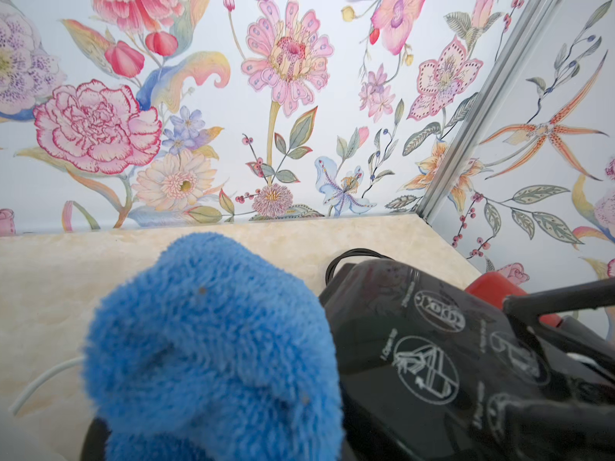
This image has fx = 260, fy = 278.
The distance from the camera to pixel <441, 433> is 0.082 meters.
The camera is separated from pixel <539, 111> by 0.547 meters.
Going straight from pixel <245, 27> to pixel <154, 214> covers 0.330 meters.
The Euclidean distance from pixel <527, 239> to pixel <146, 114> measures 0.762 meters.
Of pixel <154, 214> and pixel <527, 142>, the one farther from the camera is pixel <527, 142>.
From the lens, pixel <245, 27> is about 0.361 meters away.
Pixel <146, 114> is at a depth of 0.371 meters.
